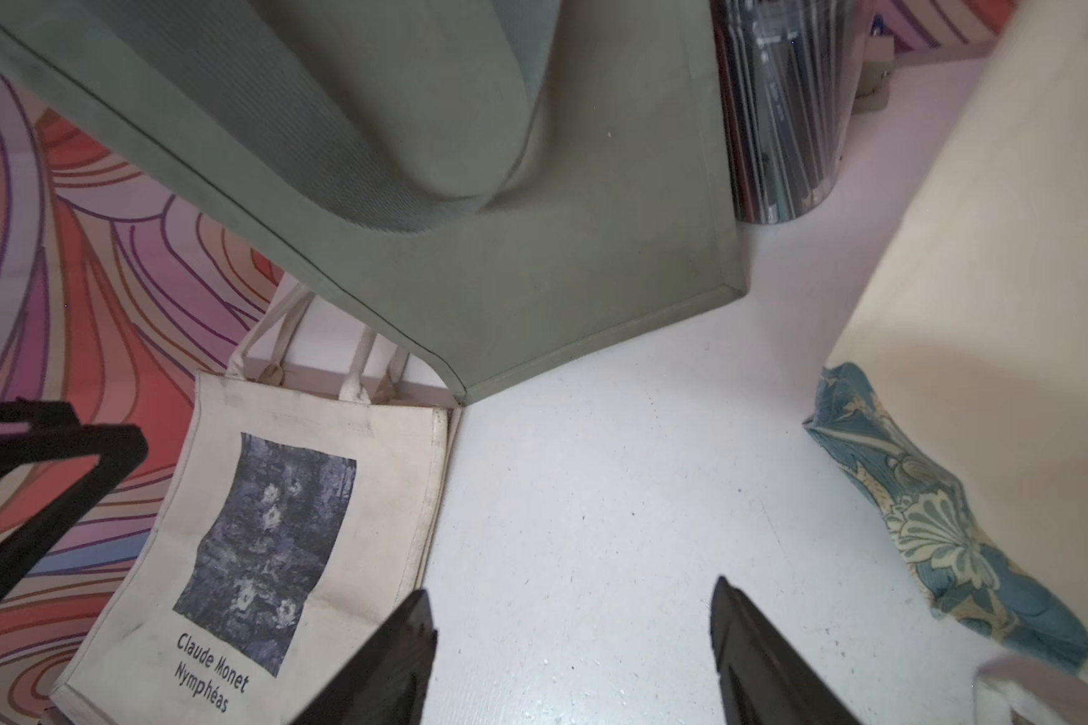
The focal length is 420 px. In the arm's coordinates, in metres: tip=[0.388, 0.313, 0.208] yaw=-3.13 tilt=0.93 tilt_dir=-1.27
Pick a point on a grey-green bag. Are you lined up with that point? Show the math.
Grey-green bag: pixel (309, 115)
Spot straight below the gripper: (690, 586)
Gap right in the picture ≈ -0.097 m
Gap up in the picture ≈ 0.154 m
Picture right, in the arm's axes = (cos(yaw), sin(yaw)) = (cos(-3.13), sin(-3.13)) = (-1.000, -0.012)
Picture up, in the arm's axes = (-sin(yaw), cos(yaw)) = (0.012, -1.000)
Move = gap right × picture right + gap up × picture up = -0.097 × (-1.000, -0.012) + 0.154 × (0.012, -1.000) = (0.099, -0.153) m
Target = tip + move = (0.388, 0.313) + (0.099, -0.153) = (0.487, 0.160) m
Length of the move = √(0.099² + (-0.153)²) = 0.182 m
Lined up (within 0.02 m)? 0.182 ≥ 0.02, so no
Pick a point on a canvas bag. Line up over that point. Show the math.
Canvas bag: pixel (284, 554)
Spot straight below the gripper: (690, 586)
Gap right in the picture ≈ -0.363 m
Gap up in the picture ≈ 0.018 m
Picture right, in the arm's axes = (cos(yaw), sin(yaw)) = (cos(-3.13), sin(-3.13)) = (-1.000, -0.012)
Picture up, in the arm's axes = (-sin(yaw), cos(yaw)) = (0.012, -1.000)
Move = gap right × picture right + gap up × picture up = -0.363 × (-1.000, -0.012) + 0.018 × (0.012, -1.000) = (0.363, -0.014) m
Target = tip + move = (0.388, 0.313) + (0.363, -0.014) = (0.751, 0.299) m
Length of the move = √(0.363² + (-0.014)²) = 0.363 m
Lined up before moving (within 0.02 m)? 0.363 ≥ 0.02, so no
